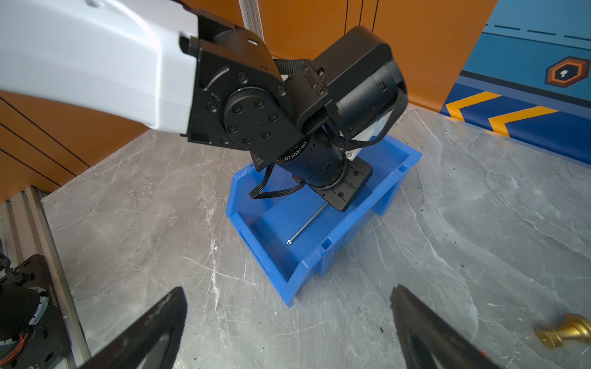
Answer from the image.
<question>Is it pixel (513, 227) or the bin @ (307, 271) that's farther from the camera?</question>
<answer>Pixel (513, 227)</answer>
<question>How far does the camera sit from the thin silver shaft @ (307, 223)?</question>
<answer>~35.1cm</answer>
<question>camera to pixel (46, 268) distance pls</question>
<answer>~35.9cm</answer>
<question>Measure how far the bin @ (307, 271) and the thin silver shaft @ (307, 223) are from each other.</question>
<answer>~14.3cm</answer>
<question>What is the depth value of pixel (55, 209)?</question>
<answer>~43.6cm</answer>
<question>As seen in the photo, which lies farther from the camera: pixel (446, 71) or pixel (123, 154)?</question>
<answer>Pixel (123, 154)</answer>
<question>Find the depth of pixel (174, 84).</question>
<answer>~10.7cm</answer>
